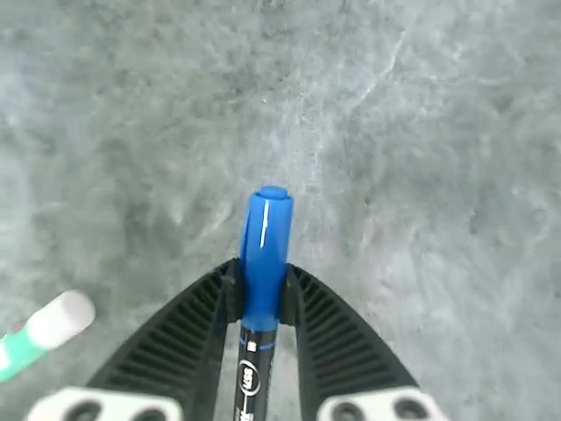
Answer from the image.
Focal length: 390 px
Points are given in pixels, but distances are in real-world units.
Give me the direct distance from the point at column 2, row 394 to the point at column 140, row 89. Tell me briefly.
Roughly 0.185 meters in a straight line.

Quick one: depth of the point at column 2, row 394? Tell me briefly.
0.215 meters or so.

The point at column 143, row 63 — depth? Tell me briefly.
Estimated at 0.171 meters.

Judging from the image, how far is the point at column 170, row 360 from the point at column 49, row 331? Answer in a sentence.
It comes to 0.133 meters.

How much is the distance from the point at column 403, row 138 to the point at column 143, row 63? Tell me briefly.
0.117 meters

